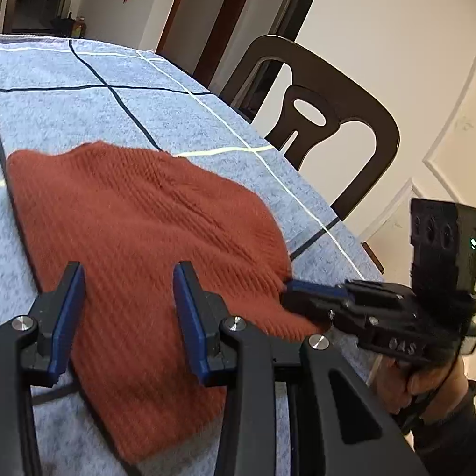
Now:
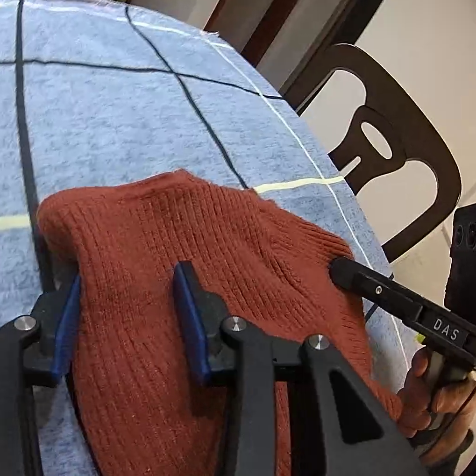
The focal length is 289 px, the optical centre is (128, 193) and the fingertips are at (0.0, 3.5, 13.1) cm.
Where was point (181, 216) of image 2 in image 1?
[96, 167]
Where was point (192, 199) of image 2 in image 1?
[104, 156]
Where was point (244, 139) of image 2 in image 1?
[167, 125]
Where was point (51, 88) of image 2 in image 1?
[14, 107]
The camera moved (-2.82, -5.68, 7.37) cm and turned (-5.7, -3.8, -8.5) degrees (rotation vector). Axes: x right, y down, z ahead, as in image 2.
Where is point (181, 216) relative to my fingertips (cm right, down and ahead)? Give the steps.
Match in image 1: (96, 167)
Lens distortion: small
Without the rotation = (96, 167) rotated by (5.7, 3.8, 8.5) degrees = (121, 135)
Disparity in y = 135 - 216 = -81 px
Pixels from centre = 135 - 193 = -58 px
Depth = (focal length × move down - pixels from centre × move ahead) / disparity = (289 × (-5.68) - (-58) × 7.37) / (-81) = (-1641.52 - (-427.46)) / (-81) = -1214.06 / (-81) = 15.0 cm
Right of the camera = (x - centre x) × depth / focal length = (181 - 128) × 15.0 / 289 = 2.8 cm
Down from the camera = (y - centre y) × depth / focal length = (216 - 193) × 15.0 / 289 = 1.2 cm
From the fingertips = (right, down, depth) - fingertips = (2.8, 1.2, 15.0) - (0.0, 3.5, 13.1) = (2.8, -2.3, 1.9) cm
Between the fingers? no
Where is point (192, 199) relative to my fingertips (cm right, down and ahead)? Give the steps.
Match in image 1: (104, 156)
Lens distortion: small
Without the rotation = (104, 156) rotated by (5.7, 3.8, 8.5) degrees = (131, 125)
Disparity in y = 125 - 199 = -74 px
Pixels from centre = 125 - 193 = -68 px
Depth = (focal length × move down - pixels from centre × move ahead) / disparity = (289 × (-5.68) - (-68) × 7.37) / (-74) = (-1641.52 - (-501.16)) / (-74) = -1140.36 / (-74) = 15.4 cm
Right of the camera = (x - centre x) × depth / focal length = (192 - 128) × 15.4 / 289 = 3.4 cm
Down from the camera = (y - centre y) × depth / focal length = (199 - 193) × 15.4 / 289 = 0.3 cm
From the fingertips = (right, down, depth) - fingertips = (3.4, 0.3, 15.4) - (0.0, 3.5, 13.1) = (3.4, -3.2, 2.3) cm
Between the fingers? no
